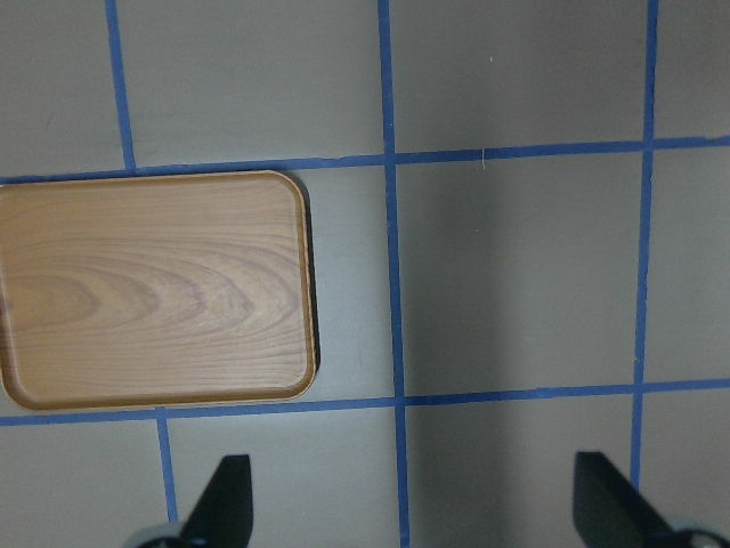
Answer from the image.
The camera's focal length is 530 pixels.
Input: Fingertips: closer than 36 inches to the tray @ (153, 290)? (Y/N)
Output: Y
